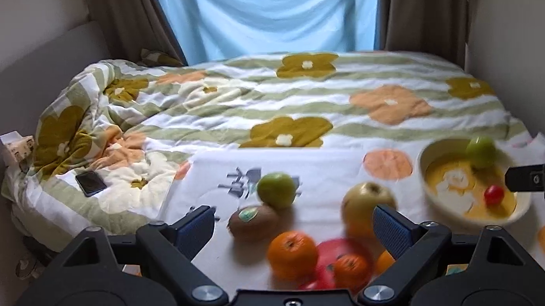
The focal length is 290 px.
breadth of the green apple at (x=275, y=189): 1.9 inches
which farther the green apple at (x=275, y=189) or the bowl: the bowl
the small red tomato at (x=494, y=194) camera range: 13.2 inches
